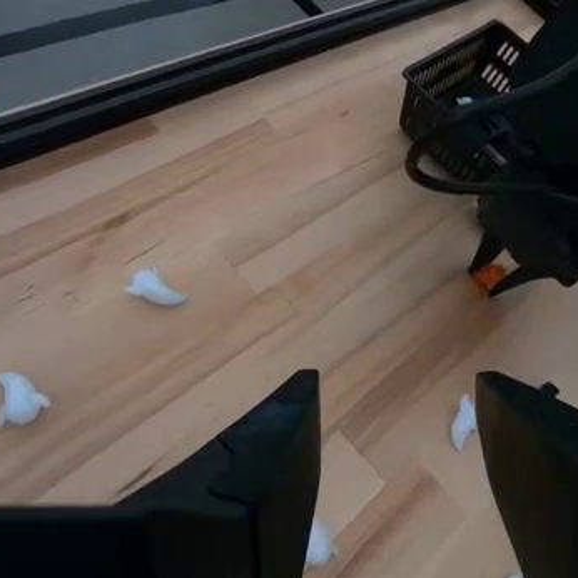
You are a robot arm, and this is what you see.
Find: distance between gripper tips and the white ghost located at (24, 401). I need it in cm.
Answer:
23.8 centimeters.
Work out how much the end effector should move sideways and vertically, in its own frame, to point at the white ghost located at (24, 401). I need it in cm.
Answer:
Left by 17.7 centimeters; down by 8.1 centimeters.
